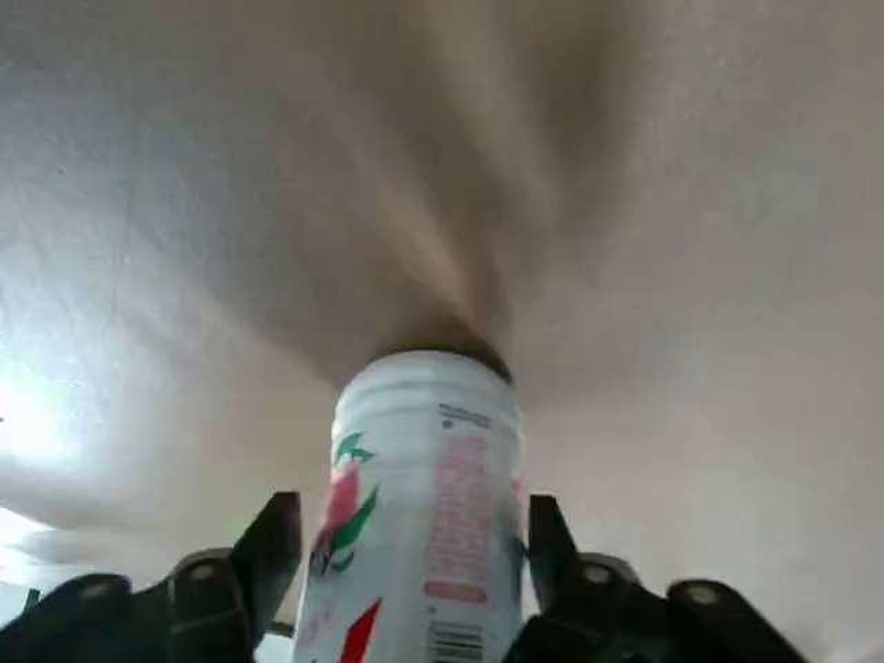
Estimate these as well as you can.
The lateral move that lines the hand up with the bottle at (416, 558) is 2 mm right.
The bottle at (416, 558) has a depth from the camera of 127 mm.
